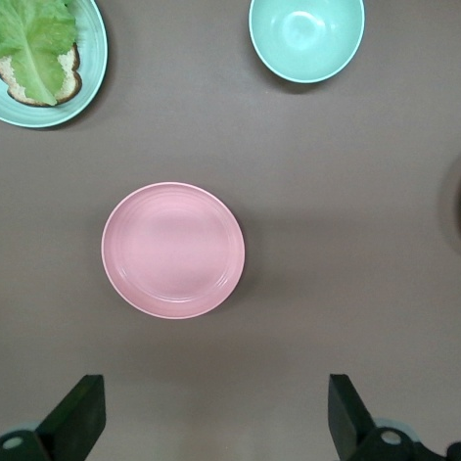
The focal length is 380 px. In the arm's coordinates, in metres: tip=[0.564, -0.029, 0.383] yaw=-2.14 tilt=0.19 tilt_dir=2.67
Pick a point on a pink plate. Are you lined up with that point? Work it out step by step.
Pink plate: at (172, 240)
Going straight down, the gripper lands at: (228, 212)
Offset right in the image ≈ -0.082 m
Offset up in the image ≈ -0.043 m
Image right, in the arm's axes = (cos(yaw), sin(yaw)) = (cos(-2.14), sin(-2.14)) = (-0.539, -0.842)
Image up, in the arm's axes = (-sin(yaw), cos(yaw)) = (0.842, -0.539)
Move = offset right * image right + offset up * image up = -0.082 * (-0.539, -0.842) + (-0.043) * (0.842, -0.539) = (0.008, 0.092) m
New position = tip + move = (0.564, -0.029) + (0.008, 0.092) = (0.572, 0.063) m
Distance to move = sqrt(0.008^2 + 0.092^2) = 0.092 m
Lined up (within 0.02 m)? 0.092 >= 0.02, so no
